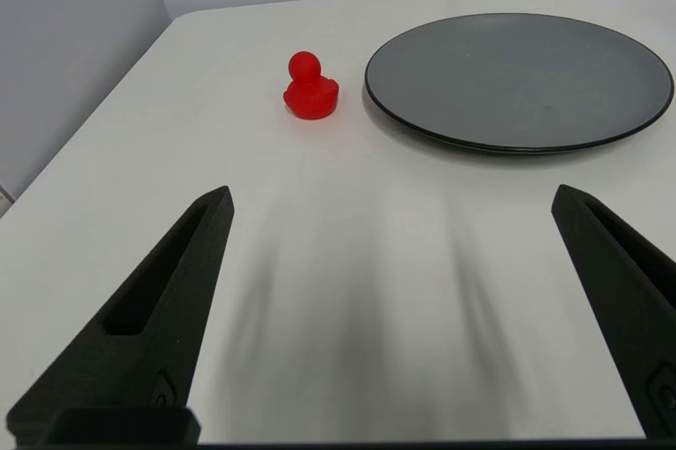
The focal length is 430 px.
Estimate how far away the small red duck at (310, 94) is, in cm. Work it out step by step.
Actual size ~ 4.8 cm
Edges: (306, 118), (317, 59)
Size in the image = sqrt((317 - 306)**2 + (118 - 59)**2) = 60 px
Depth = focal length * actual size / size in the image = 430 * 4.8 / 60 = 34.4 cm
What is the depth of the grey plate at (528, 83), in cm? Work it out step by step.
Actual size ~ 22.1 cm
Edges: (365, 79), (672, 87)
Size in the image = sqrt((672 - 365)**2 + (87 - 79)**2) = 307 px
Depth = focal length * actual size / size in the image = 430 * 22.1 / 307 = 31.0 cm
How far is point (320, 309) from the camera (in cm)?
21.3
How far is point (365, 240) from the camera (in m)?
0.244
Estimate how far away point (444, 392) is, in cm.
17.7
